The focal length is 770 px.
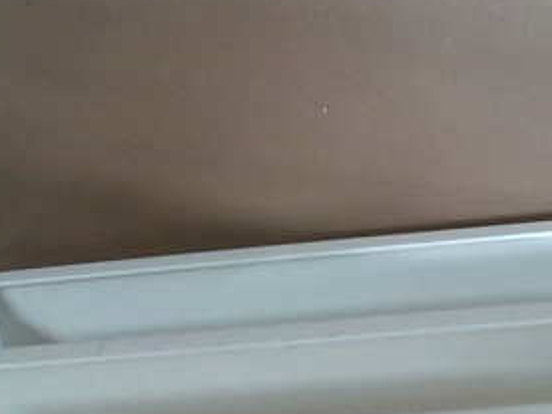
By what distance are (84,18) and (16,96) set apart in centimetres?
4.0

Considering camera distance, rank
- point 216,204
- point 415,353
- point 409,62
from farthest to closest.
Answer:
point 216,204 → point 409,62 → point 415,353

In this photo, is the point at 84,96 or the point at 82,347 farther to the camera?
the point at 84,96

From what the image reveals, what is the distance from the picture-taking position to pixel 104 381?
0.237 metres

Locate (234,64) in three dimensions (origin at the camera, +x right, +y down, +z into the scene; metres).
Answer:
(-0.015, -0.052, 0.287)

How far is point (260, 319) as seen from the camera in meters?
0.298

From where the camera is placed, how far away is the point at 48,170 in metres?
0.303

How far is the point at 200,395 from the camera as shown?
0.234 m

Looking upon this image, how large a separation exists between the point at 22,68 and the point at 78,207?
5.8 cm

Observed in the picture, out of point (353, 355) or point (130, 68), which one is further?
point (130, 68)

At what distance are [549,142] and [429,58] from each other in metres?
0.056

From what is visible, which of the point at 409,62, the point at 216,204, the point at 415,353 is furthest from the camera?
the point at 216,204

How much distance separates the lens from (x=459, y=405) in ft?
0.751

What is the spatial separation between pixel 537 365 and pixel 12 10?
0.216 m

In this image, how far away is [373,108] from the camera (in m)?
0.291

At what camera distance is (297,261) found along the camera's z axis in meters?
0.293

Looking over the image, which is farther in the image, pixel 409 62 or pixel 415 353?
pixel 409 62

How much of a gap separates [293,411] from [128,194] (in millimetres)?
118

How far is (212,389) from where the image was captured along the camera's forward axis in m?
0.233

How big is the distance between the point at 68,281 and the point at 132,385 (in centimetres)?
8.2

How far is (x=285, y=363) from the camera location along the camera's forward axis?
230 mm

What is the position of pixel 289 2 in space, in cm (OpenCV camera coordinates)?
(0.5, -7.2, 27.9)

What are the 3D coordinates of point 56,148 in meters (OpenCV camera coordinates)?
(-0.085, -0.022, 0.300)
